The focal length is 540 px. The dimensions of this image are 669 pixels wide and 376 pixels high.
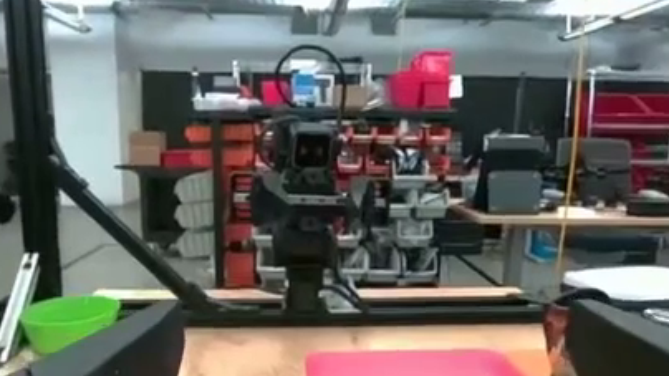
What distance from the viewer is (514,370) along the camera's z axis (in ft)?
1.524

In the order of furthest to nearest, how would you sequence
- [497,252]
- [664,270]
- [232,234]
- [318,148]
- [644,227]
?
[497,252] → [232,234] → [644,227] → [664,270] → [318,148]

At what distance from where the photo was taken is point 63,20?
5007 millimetres

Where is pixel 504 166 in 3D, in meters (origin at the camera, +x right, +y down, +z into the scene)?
(0.749, -0.091, 2.407)

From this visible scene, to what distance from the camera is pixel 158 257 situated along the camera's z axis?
28.75 inches

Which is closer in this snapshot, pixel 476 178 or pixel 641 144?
pixel 476 178

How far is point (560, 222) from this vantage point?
7.590 feet

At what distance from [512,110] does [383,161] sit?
10.253 feet

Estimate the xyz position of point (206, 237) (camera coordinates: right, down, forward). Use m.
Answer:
(-0.708, 0.276, 2.934)

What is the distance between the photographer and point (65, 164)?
0.720 meters

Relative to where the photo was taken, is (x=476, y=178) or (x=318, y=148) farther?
(x=476, y=178)

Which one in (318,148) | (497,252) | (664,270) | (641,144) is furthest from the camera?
(641,144)

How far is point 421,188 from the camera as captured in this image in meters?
2.401

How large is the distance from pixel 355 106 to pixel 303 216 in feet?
6.024

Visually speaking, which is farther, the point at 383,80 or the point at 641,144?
the point at 641,144

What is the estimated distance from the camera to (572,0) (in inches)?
203.76

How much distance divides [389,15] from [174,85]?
7.106ft

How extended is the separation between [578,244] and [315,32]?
3.187 meters

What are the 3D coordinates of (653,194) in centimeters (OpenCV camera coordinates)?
(163.4, 3.8, 278.5)

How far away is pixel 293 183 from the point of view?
596 mm

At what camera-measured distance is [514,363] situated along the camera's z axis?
0.471m

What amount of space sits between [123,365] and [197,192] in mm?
2931

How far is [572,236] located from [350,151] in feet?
5.540
